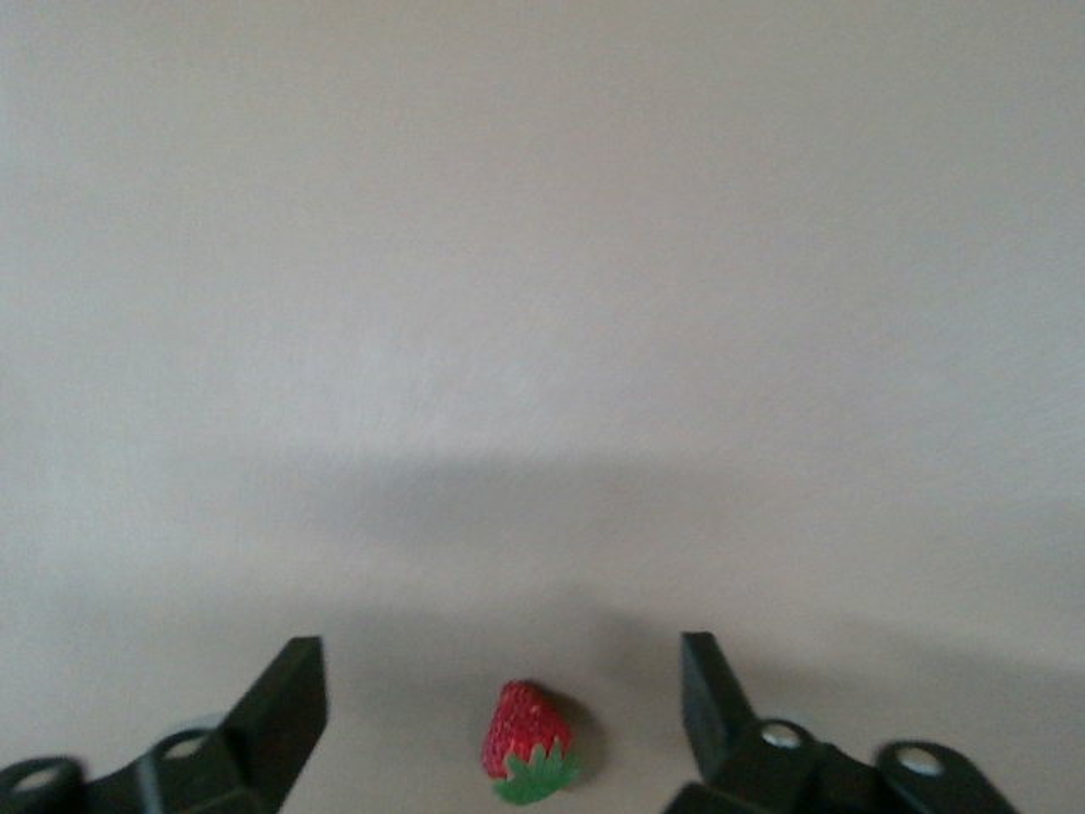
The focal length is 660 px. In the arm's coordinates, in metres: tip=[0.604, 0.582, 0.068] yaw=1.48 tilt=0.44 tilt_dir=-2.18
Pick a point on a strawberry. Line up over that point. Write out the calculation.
Strawberry: at (529, 743)
Spot straight below the gripper: (593, 595)
Error right in the picture ≈ -0.019 m
Error up in the picture ≈ -0.048 m
Picture right, in the arm's axes = (cos(yaw), sin(yaw)) = (cos(1.48), sin(1.48)) = (0.091, 0.996)
Picture up, in the arm's axes = (-sin(yaw), cos(yaw)) = (-0.996, 0.091)
Move = error right · picture right + error up · picture up = -0.019 · (0.091, 0.996) + (-0.048) · (-0.996, 0.091) = (0.046, -0.023) m
New position = tip + move = (0.604, 0.582) + (0.046, -0.023) = (0.650, 0.559) m
Distance to move = √(0.046² + (-0.023)²) = 0.051 m
Lined up before the move (within 0.02 m)? 0.051 ≥ 0.02, so no
